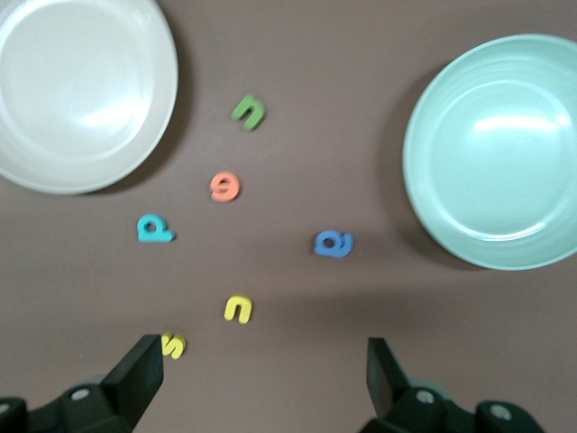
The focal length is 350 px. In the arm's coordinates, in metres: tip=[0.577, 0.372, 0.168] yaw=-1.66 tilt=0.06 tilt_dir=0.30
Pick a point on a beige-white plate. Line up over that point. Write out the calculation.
Beige-white plate: pixel (77, 91)
Where the gripper would land: (281, 269)
Gap right in the picture ~ -0.182 m
Gap up in the picture ~ 0.167 m
Picture right, in the arm's axes = (cos(yaw), sin(yaw)) = (cos(-1.66), sin(-1.66)) = (-0.089, -0.996)
Picture up, in the arm's axes = (-sin(yaw), cos(yaw)) = (0.996, -0.089)
Move = gap right * picture right + gap up * picture up = -0.182 * (-0.089, -0.996) + 0.167 * (0.996, -0.089) = (0.183, 0.166) m
Target = tip + move = (0.577, 0.372) + (0.183, 0.166) = (0.760, 0.538) m
Length of the move = sqrt(0.183**2 + 0.166**2) = 0.247 m
Lined up before the move (within 0.02 m)? 0.247 >= 0.02, so no
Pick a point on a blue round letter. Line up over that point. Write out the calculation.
Blue round letter: pixel (334, 244)
Where the gripper would land: (281, 269)
Gap right in the picture ~ 0.050 m
Gap up in the picture ~ 0.024 m
Picture right, in the arm's axes = (cos(yaw), sin(yaw)) = (cos(-1.66), sin(-1.66)) = (-0.089, -0.996)
Picture up, in the arm's axes = (-sin(yaw), cos(yaw)) = (0.996, -0.089)
Move = gap right * picture right + gap up * picture up = 0.050 * (-0.089, -0.996) + 0.024 * (0.996, -0.089) = (0.019, -0.052) m
Target = tip + move = (0.577, 0.372) + (0.019, -0.052) = (0.596, 0.320) m
Length of the move = sqrt(0.019**2 + (-0.052)**2) = 0.055 m
Lined up before the move (within 0.02 m)? 0.055 >= 0.02, so no
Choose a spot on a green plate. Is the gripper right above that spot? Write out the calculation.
Green plate: pixel (490, 149)
Where the gripper would land: (281, 269)
Gap right in the picture ~ 0.194 m
Gap up in the picture ~ 0.110 m
Picture right, in the arm's axes = (cos(yaw), sin(yaw)) = (cos(-1.66), sin(-1.66)) = (-0.089, -0.996)
Picture up, in the arm's axes = (-sin(yaw), cos(yaw)) = (0.996, -0.089)
Move = gap right * picture right + gap up * picture up = 0.194 * (-0.089, -0.996) + 0.110 * (0.996, -0.089) = (0.092, -0.203) m
Target = tip + move = (0.577, 0.372) + (0.092, -0.203) = (0.669, 0.169) m
Length of the move = sqrt(0.092**2 + (-0.203)**2) = 0.223 m
Lined up (within 0.02 m)? 0.223 >= 0.02, so no
